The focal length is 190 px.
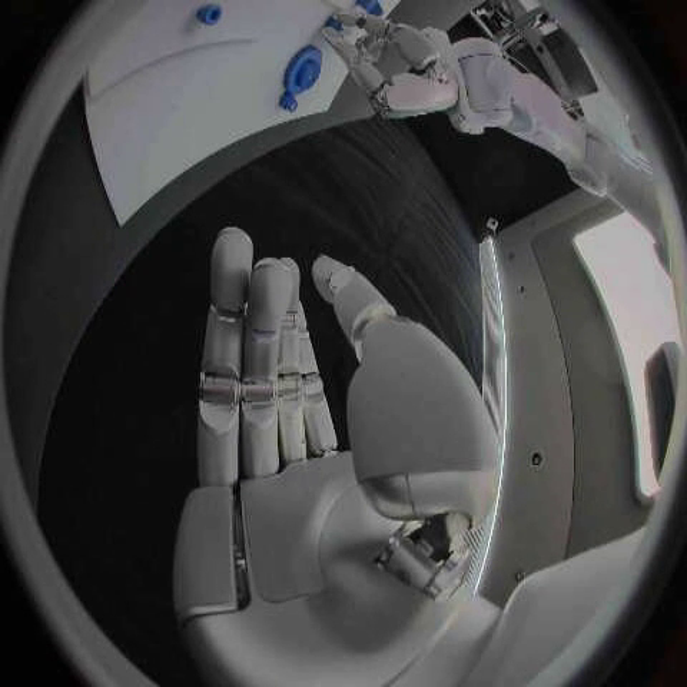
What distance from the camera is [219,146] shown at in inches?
6.47

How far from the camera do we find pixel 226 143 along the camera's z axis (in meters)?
0.171
